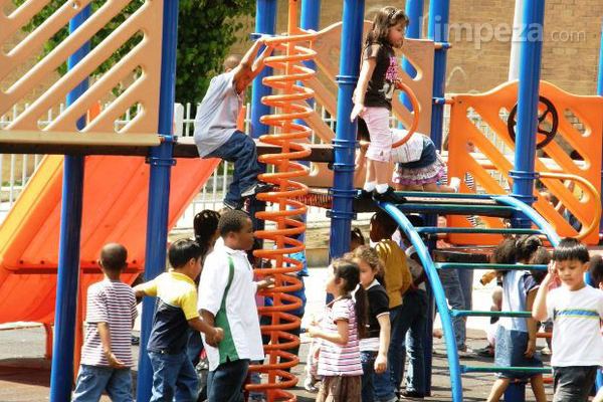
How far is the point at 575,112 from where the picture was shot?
74.8 ft

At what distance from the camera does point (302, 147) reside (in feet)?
62.2

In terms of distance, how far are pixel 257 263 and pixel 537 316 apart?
3.98m

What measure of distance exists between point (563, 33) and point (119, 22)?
1290cm

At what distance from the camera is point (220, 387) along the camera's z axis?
16.0 meters

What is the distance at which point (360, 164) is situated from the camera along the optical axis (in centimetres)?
2143

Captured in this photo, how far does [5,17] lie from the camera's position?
16.8m

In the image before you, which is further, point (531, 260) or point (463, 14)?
point (463, 14)

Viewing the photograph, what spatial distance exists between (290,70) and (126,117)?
18.1 metres

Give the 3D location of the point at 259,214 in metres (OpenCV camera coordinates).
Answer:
(-0.28, 0.09, 18.66)

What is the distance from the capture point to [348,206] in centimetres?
1871

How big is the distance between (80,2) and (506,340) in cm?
363

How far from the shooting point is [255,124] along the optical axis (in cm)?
2093

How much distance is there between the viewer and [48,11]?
40744 millimetres

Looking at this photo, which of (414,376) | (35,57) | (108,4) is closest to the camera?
(108,4)

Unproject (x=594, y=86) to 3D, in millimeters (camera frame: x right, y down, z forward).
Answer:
(5461, -2126, 51649)

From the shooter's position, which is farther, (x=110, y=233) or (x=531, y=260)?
(x=110, y=233)

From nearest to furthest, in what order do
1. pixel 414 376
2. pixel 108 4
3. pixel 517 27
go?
pixel 108 4 < pixel 414 376 < pixel 517 27

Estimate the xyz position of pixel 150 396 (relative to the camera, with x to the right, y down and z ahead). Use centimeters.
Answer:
(-97, 125, 1777)

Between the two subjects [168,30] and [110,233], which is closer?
[168,30]

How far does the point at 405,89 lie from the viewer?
1964cm

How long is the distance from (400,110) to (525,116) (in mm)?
2646

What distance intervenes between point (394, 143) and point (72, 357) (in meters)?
2.82
